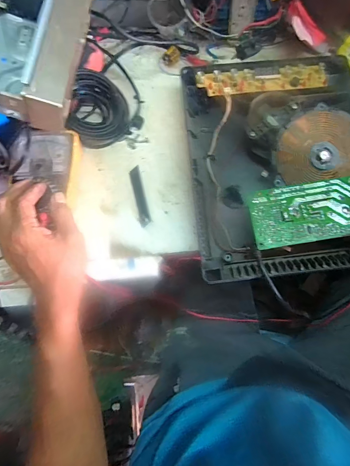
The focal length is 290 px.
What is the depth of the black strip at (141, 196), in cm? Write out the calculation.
Endpoints: (133, 168), (146, 225)
Physical size: about 9.1 cm
Size in pixels = sqrt((146 - 133)^2 + (225 - 168)^2) = 58 px
Depth = focal length * physical size / size in pixels = 290 * 9.1 / 58 = 45.5 cm
